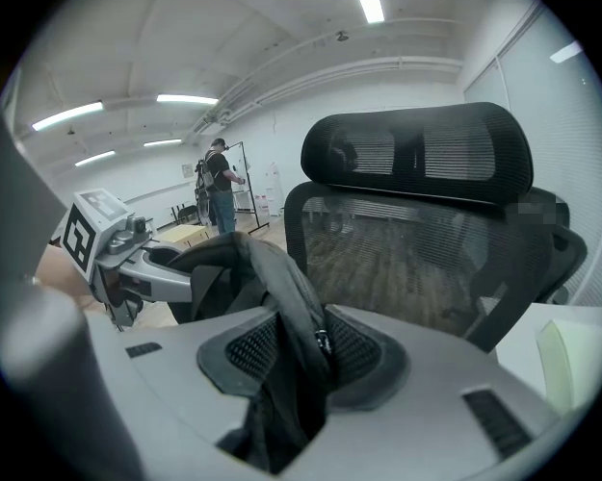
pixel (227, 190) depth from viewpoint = 204 cm
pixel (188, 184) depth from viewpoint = 472 cm
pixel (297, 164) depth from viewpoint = 306 cm
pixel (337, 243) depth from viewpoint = 31 cm
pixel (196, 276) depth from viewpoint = 12 cm
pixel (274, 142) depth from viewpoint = 308 cm
